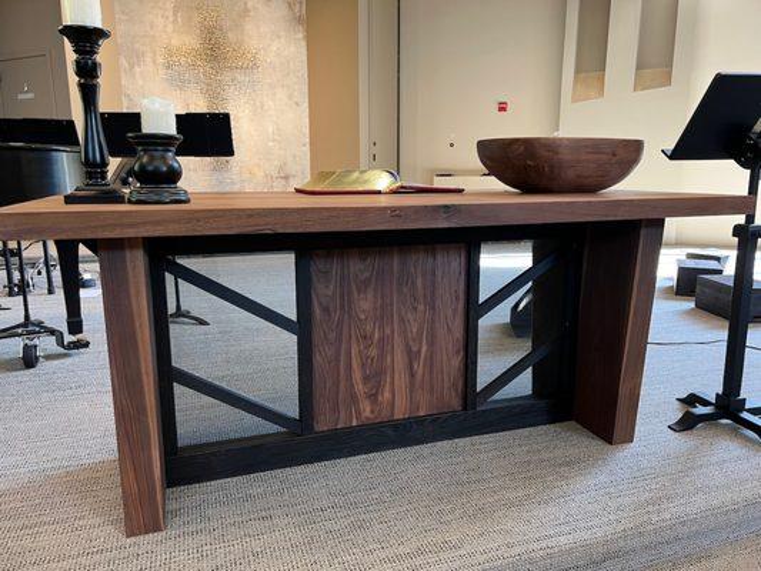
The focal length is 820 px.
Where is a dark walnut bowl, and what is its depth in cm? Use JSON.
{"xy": [560, 163], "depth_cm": 218.7}
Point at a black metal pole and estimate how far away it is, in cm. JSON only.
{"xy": [740, 313], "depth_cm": 247.2}
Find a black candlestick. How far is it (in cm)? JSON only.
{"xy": [92, 117], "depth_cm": 194.8}
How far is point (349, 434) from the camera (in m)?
2.30
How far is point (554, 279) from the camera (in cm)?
252.6
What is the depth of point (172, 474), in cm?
214.3
